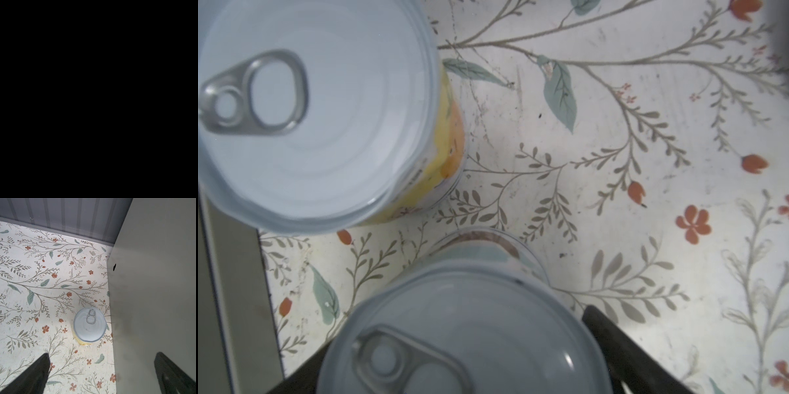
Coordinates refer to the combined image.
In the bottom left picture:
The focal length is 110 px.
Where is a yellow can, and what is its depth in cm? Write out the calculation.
Position in the image: (89, 327)
Opposite edges: (83, 308), (95, 341)
Apparent span = sqrt((95 - 83)**2 + (341 - 308)**2) = 35 px
Actual span ~ 7.3 cm
Distance from the camera = focal length * actual span / apparent span = 110 * 7.3 / 35 = 22.9 cm
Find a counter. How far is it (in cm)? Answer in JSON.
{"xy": [53, 335], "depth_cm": 26.9}
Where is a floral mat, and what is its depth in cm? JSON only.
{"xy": [4, 283], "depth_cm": 29.0}
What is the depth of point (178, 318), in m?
0.123
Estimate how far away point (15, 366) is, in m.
0.226
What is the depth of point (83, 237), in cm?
44.9
